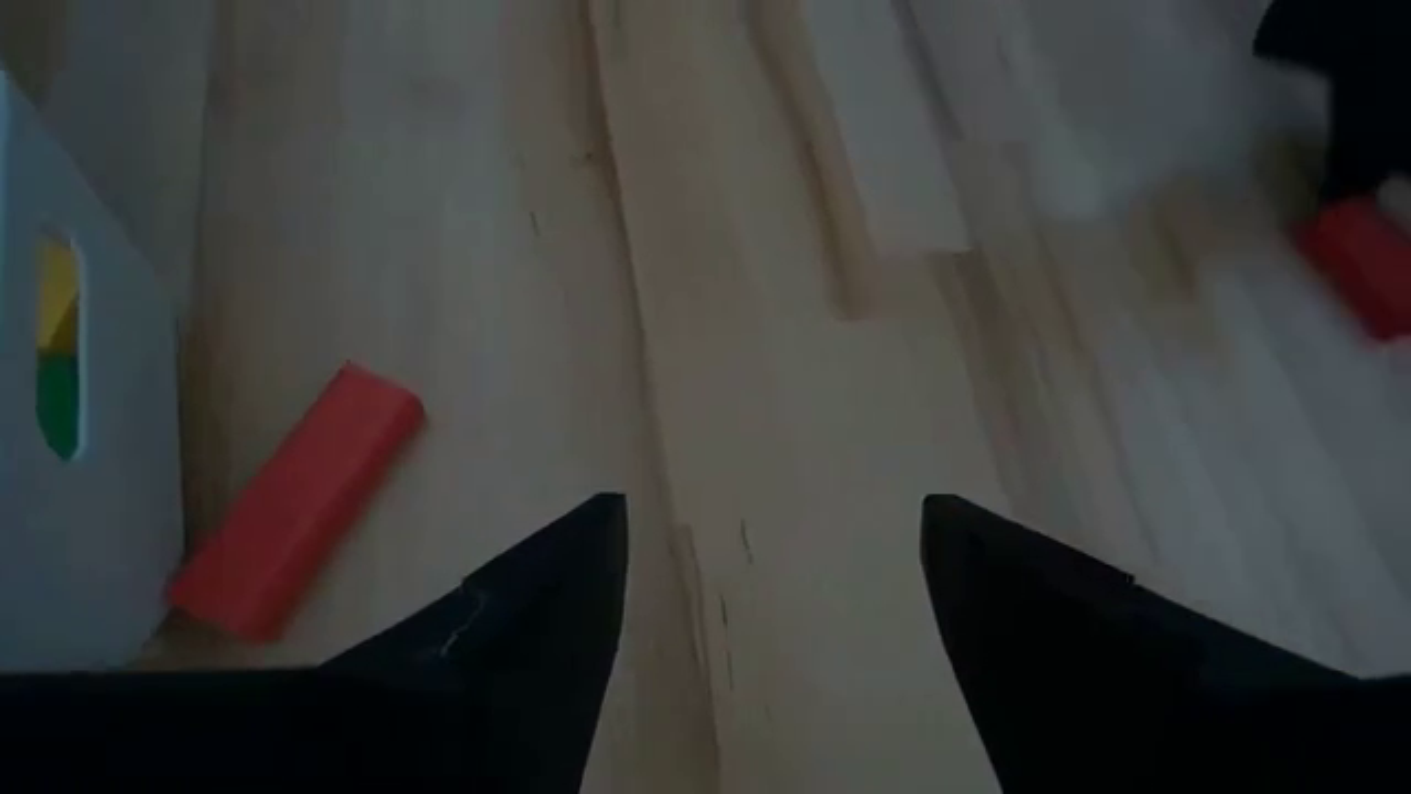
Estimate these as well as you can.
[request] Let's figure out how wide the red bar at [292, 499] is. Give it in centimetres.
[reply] 2.8 cm
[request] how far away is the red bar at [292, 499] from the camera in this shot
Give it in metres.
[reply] 0.192 m
